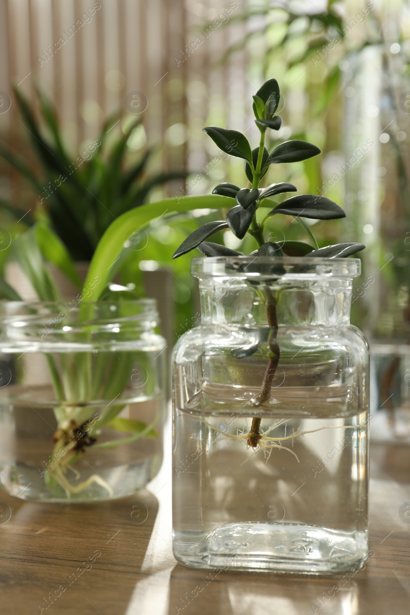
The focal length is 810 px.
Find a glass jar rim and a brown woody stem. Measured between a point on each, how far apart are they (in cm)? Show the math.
Glass jar rim: pixel (268, 273), depth ≈ 28.5 cm
Brown woody stem: pixel (269, 366), depth ≈ 29.0 cm
Difference across the image ≈ 3.3 cm
Depth difference = 29.0 - 28.5 = 0.5 cm
Distance = √(difference across the image² + depth difference²) = √(3.3² + 0.5²) = 3.3 cm
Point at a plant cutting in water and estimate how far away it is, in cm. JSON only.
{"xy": [256, 226], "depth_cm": 29.4}
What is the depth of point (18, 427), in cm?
36.2
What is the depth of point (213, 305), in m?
0.307
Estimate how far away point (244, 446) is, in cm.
29.7
